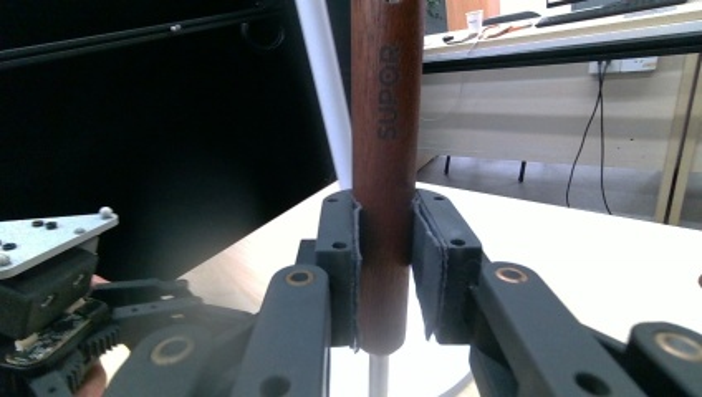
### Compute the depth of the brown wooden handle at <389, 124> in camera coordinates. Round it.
9 cm

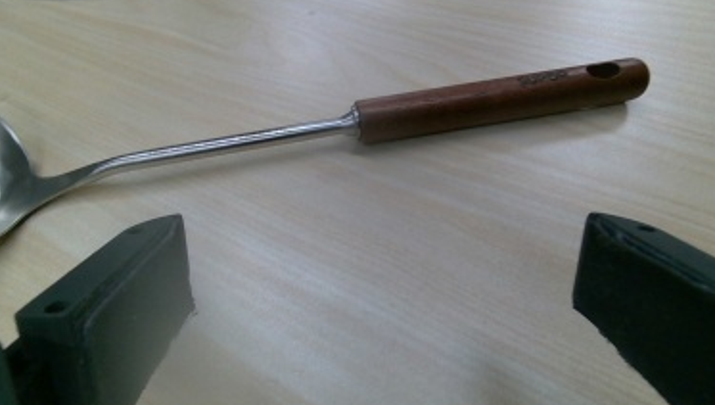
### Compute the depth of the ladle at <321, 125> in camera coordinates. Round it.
17 cm

